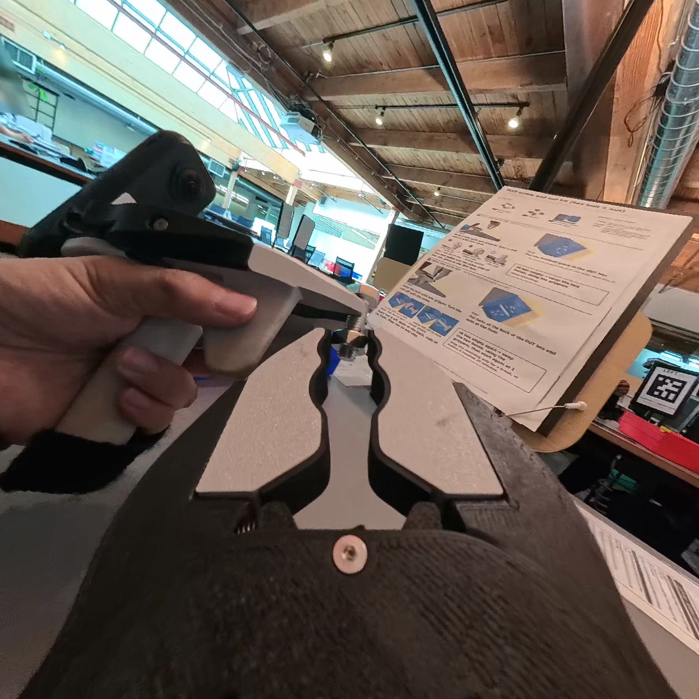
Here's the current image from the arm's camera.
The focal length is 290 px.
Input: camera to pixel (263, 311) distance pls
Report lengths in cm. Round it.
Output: 13cm.
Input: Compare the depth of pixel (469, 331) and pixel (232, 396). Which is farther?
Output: Pixel (469, 331).
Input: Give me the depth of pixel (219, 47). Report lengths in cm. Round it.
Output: 386cm.
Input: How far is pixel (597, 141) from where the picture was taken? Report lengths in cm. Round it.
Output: 273cm.
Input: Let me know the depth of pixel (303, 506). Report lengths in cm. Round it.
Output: 7cm.
